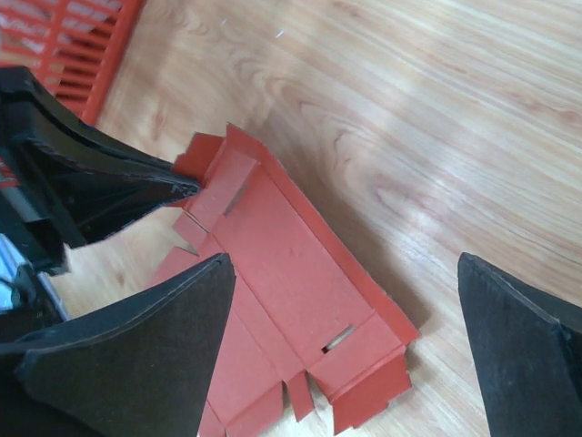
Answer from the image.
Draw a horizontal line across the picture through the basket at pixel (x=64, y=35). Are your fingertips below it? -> Yes.
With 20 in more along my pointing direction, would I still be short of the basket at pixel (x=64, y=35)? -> no
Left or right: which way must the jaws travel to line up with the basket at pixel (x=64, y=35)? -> Compared with the jaws, the basket at pixel (x=64, y=35) is off to the left.
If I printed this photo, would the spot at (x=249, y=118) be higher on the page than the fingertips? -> Yes.
